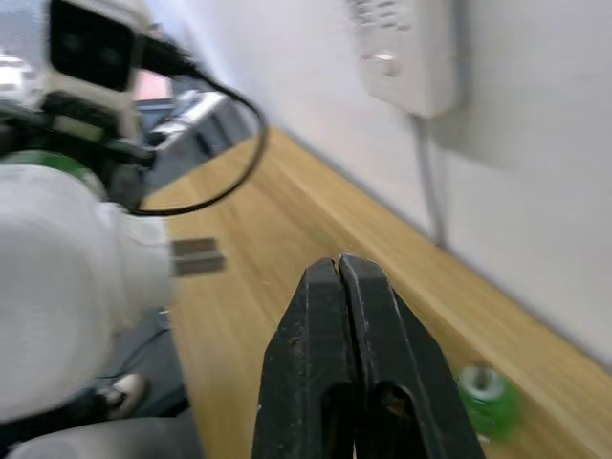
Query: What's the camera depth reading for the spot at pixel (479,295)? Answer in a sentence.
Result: From the viewpoint of this photo, the spot at pixel (479,295) is 34.8 centimetres away.
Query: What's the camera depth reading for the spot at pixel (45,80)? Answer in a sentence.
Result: From the viewpoint of this photo, the spot at pixel (45,80) is 18.3 centimetres away.
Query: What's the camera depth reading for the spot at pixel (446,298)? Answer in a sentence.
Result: From the viewpoint of this photo, the spot at pixel (446,298) is 35.3 centimetres away.
